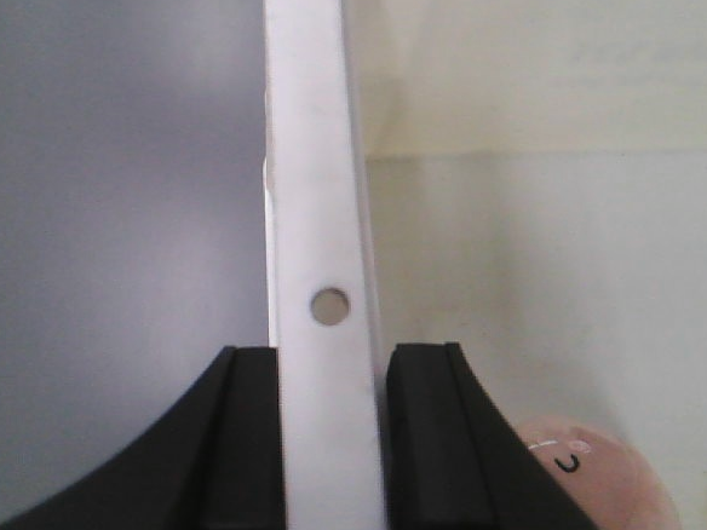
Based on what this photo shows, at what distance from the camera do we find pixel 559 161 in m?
0.358

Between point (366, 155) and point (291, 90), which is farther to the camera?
point (366, 155)

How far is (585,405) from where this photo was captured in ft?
1.062

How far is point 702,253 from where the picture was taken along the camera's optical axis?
35.1 centimetres

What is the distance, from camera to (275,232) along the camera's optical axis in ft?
0.326

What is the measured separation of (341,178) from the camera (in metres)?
0.102

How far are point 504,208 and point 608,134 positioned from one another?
71 mm

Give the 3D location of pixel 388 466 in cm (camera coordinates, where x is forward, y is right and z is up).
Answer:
(9.2, 0.5, -3.0)

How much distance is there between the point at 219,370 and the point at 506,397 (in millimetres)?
250

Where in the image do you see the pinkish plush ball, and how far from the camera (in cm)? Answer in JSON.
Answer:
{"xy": [598, 489], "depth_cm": 26.0}

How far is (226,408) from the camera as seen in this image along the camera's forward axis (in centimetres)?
9.3

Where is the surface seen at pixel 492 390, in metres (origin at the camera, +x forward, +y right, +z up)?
(0.323, 0.073, -0.066)

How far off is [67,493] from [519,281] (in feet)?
0.976

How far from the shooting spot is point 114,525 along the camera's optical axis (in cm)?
6.5

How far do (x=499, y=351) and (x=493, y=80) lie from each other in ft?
0.473

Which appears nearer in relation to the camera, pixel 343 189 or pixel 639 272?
pixel 343 189

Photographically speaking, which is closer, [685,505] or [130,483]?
[130,483]

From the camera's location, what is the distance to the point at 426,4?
20.8 centimetres
